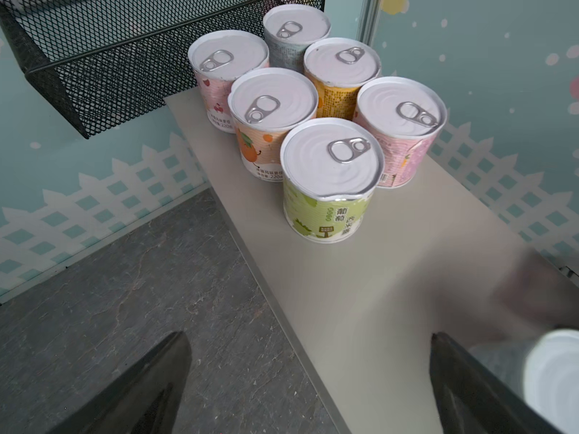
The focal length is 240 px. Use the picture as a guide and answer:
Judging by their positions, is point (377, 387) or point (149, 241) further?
point (149, 241)

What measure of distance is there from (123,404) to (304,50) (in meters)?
0.280

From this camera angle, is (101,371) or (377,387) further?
(101,371)

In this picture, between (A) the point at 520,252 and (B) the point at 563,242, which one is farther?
(B) the point at 563,242

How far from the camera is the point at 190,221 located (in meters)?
0.622

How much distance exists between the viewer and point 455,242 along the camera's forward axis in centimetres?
20.4

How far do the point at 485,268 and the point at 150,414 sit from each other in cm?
23.5

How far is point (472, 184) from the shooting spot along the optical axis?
0.631 metres

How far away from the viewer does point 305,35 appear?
9.84 inches

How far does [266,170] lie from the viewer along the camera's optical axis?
0.738 feet

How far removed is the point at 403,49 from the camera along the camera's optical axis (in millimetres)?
604

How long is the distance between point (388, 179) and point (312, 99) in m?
0.097

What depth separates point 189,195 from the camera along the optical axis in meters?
0.676

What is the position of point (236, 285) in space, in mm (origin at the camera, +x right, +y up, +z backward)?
(-111, -139, -545)

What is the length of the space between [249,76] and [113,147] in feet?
1.386

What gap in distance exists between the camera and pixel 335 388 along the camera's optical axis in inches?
6.28

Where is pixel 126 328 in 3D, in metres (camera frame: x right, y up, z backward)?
(-0.319, -0.206, -0.514)
